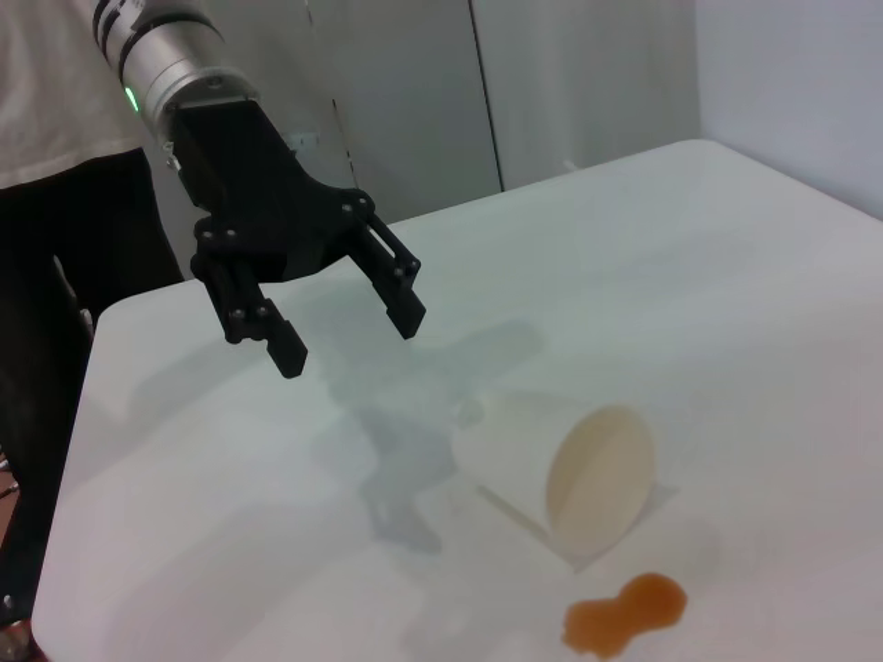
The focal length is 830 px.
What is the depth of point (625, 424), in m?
0.48
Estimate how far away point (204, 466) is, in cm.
52.1
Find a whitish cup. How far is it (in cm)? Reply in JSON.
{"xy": [571, 465], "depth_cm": 45.4}
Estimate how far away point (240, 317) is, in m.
0.36
